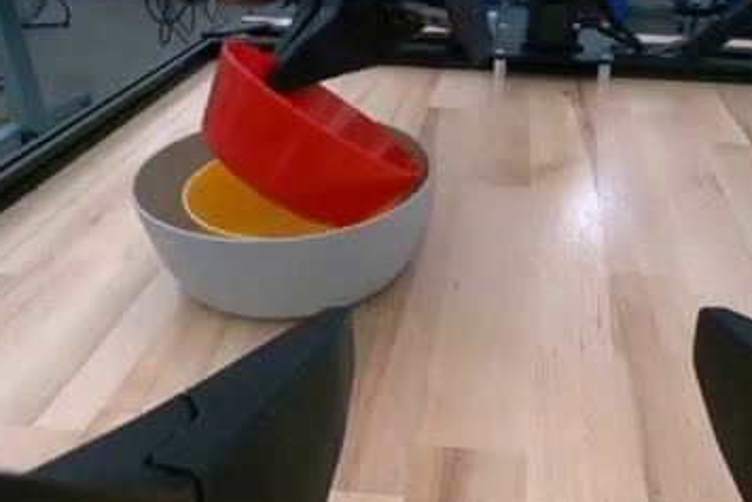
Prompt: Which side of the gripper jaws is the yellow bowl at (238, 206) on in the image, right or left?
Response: left

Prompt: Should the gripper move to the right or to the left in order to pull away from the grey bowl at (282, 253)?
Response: right

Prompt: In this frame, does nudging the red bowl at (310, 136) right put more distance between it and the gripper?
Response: No.

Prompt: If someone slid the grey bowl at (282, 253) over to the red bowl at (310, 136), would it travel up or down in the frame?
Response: up

